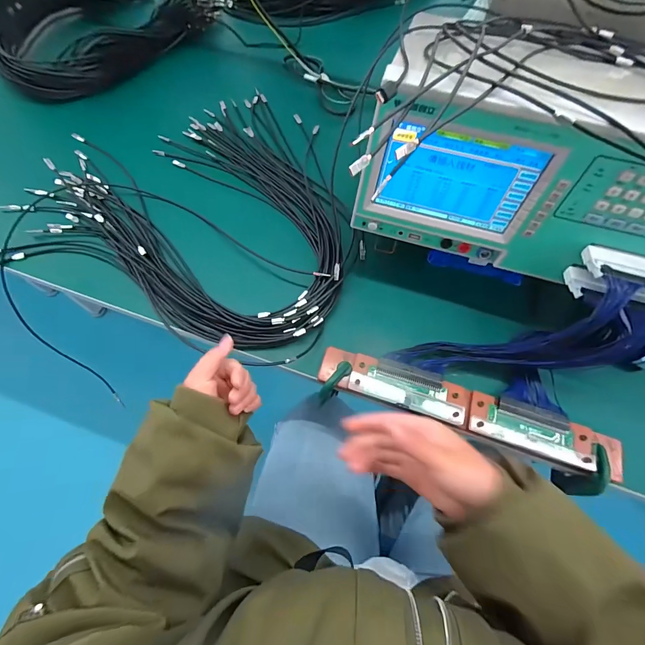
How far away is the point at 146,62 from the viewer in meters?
0.689

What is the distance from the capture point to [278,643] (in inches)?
8.58

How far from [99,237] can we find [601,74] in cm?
70.5

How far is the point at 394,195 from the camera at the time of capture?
39.8 centimetres

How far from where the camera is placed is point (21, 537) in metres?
1.426

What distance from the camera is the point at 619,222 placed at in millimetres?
354

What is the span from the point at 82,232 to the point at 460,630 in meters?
0.644

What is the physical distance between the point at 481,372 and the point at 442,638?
0.298 metres

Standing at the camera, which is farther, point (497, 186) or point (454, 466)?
point (497, 186)

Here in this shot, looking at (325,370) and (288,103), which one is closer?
(325,370)

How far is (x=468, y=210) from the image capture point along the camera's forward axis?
0.391 m

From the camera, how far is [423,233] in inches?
16.83

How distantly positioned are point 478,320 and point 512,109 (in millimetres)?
283

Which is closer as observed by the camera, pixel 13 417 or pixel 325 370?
pixel 325 370

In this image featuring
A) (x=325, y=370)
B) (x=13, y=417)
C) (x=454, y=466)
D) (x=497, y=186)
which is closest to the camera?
(x=454, y=466)

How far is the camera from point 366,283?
1.667ft

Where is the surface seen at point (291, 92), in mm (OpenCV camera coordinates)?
(-62, -450, 658)

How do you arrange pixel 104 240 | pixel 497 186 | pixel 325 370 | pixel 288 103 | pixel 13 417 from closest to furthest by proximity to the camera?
pixel 497 186 → pixel 325 370 → pixel 104 240 → pixel 288 103 → pixel 13 417

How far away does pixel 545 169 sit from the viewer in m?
0.340

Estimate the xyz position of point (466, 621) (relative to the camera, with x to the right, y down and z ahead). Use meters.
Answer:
(0.098, 0.205, 0.247)

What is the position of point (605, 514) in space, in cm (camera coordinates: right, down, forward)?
(104.1, 70.4, 133.5)

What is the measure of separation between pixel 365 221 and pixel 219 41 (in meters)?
0.622

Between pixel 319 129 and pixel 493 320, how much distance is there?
45.0 cm
